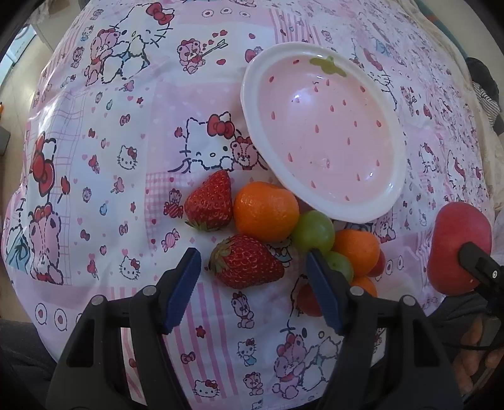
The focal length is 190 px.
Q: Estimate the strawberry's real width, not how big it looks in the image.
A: 3.6 cm
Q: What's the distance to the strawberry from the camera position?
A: 10.5 cm
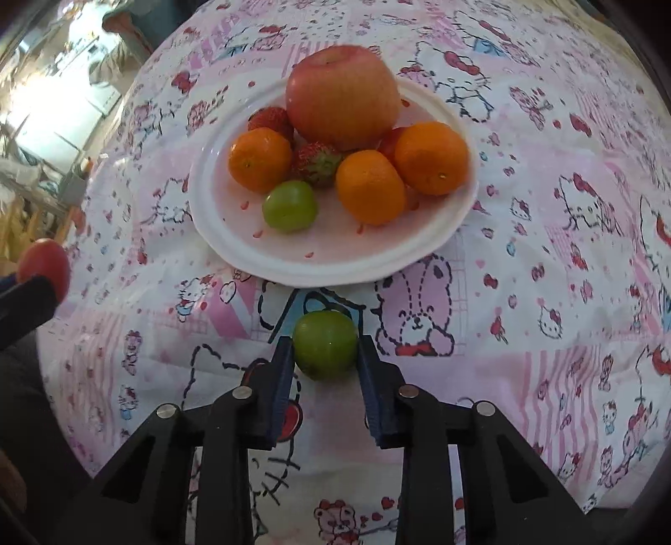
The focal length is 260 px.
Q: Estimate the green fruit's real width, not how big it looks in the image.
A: 3.2 cm
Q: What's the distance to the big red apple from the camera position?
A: 12.2 cm
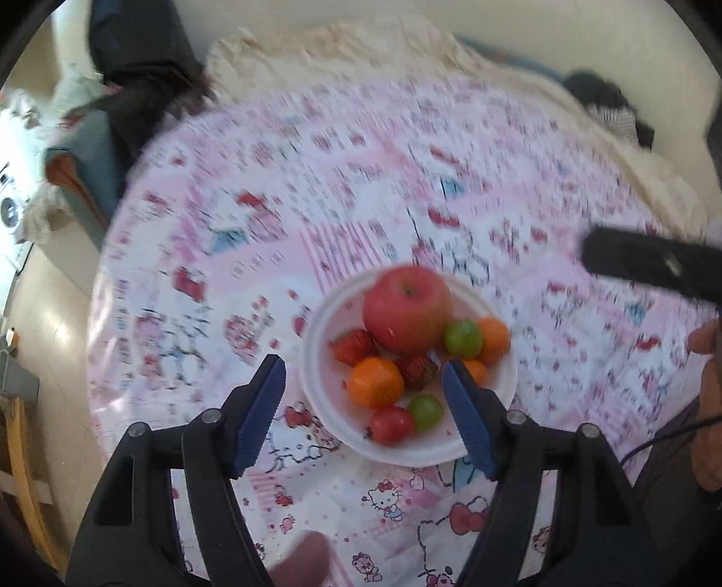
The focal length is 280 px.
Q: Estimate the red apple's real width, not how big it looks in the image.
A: 7.5 cm
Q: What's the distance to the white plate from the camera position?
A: 22.6 cm
